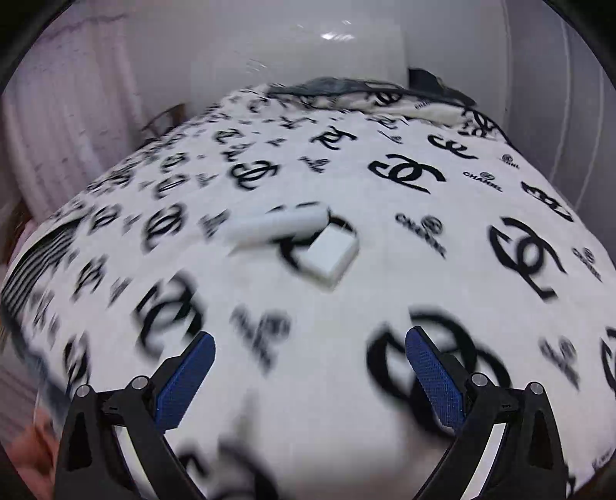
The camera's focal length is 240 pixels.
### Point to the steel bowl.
not found

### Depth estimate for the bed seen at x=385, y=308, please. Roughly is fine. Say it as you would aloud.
one hundred eighty-one millimetres

